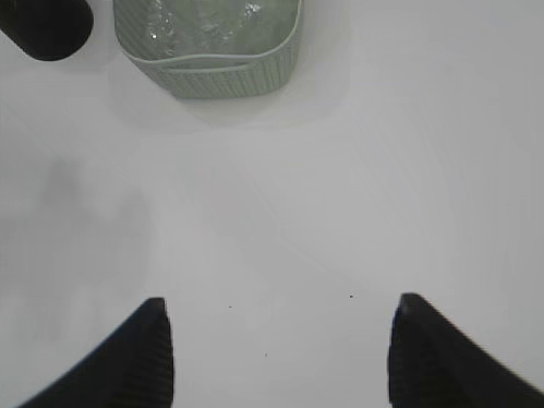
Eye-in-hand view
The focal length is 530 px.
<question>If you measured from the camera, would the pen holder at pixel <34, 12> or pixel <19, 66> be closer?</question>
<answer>pen holder at pixel <34, 12></answer>
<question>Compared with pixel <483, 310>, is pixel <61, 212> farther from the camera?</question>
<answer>Yes</answer>
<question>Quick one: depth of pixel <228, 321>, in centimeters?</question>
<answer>45.0</answer>
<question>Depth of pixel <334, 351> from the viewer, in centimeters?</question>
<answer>43.3</answer>
